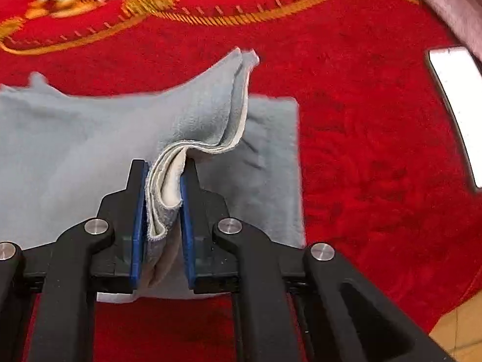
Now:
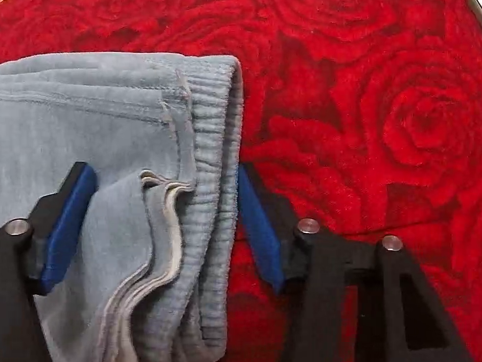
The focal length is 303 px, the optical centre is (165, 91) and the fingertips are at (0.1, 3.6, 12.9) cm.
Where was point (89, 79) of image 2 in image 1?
[221, 117]
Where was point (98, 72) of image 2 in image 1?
[227, 111]
